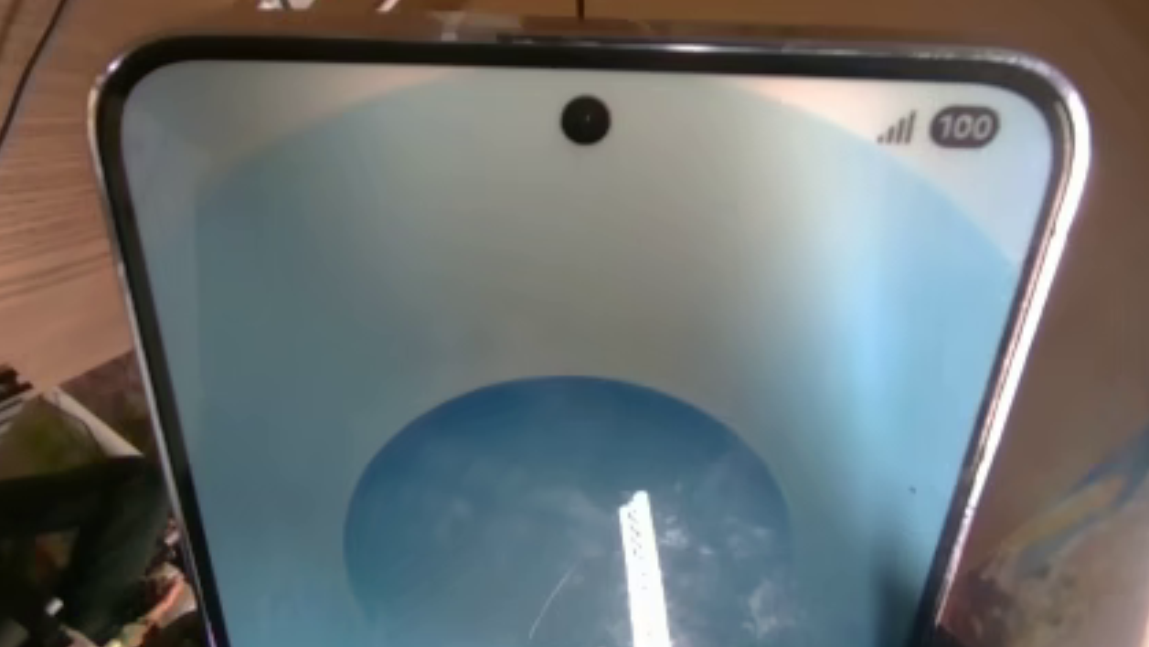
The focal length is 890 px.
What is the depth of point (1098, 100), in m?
0.784
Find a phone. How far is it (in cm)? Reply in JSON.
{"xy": [590, 291], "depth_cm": 7.2}
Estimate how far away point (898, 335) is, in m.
0.072
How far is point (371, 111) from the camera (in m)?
0.066
